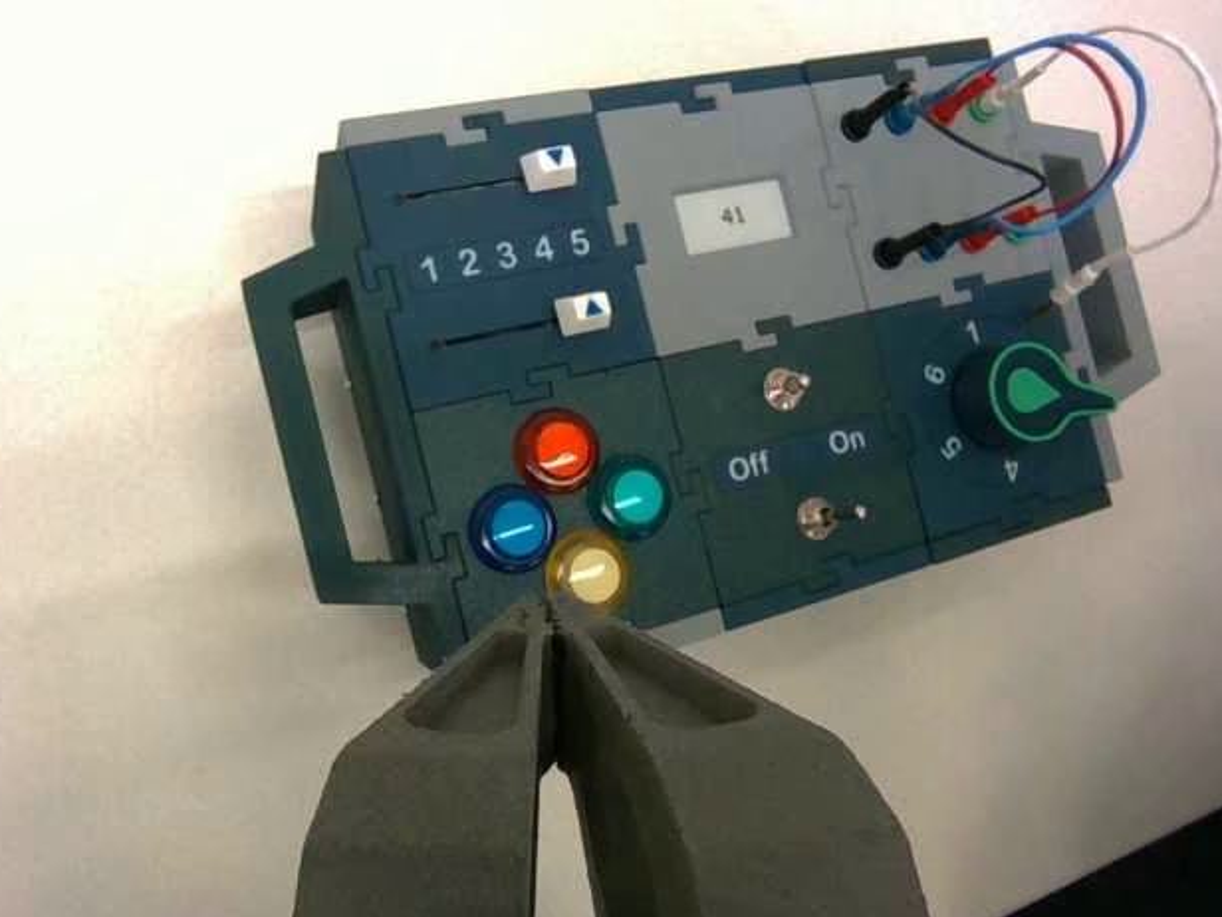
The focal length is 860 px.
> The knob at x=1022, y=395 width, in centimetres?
5.3 centimetres
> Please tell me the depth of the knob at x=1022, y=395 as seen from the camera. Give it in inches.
13.7 inches
